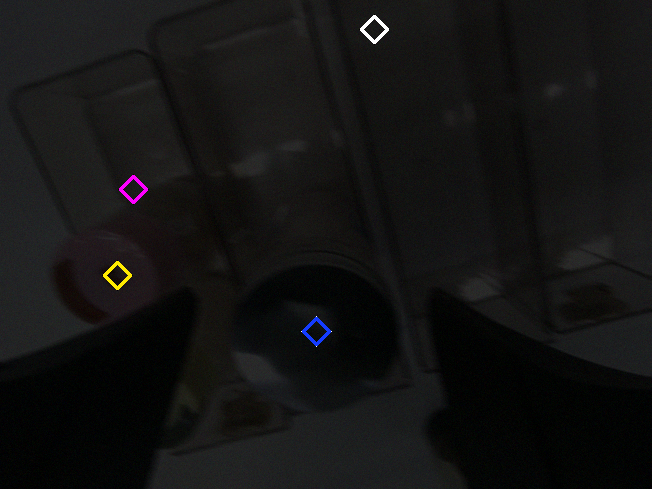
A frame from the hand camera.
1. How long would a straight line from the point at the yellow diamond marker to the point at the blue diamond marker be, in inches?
3.8
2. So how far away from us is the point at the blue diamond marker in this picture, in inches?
5.1
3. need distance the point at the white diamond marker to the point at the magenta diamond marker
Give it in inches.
7.4
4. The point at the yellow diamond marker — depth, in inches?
6.8
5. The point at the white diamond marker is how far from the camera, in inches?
9.6
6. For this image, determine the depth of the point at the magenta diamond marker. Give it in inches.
10.7
